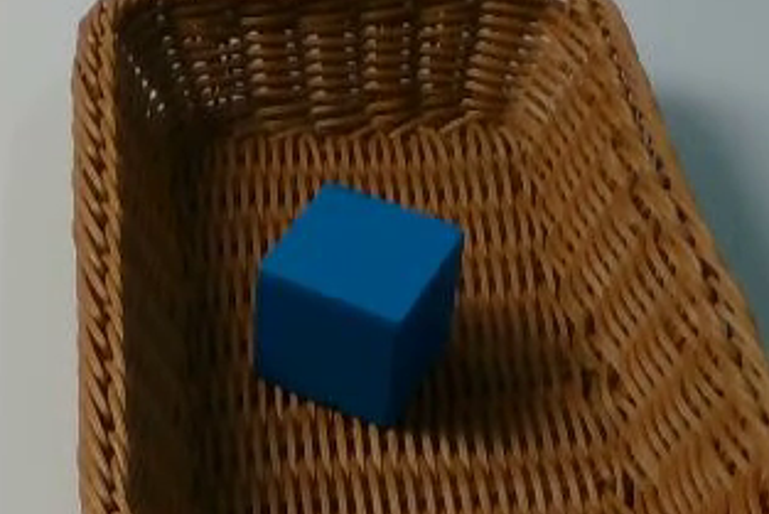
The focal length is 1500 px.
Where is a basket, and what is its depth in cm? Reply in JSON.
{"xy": [689, 377], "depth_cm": 46.5}
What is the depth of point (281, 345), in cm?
49.7
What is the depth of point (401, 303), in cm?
46.5
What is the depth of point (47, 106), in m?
0.631
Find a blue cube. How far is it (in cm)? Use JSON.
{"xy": [359, 301], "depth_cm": 46.6}
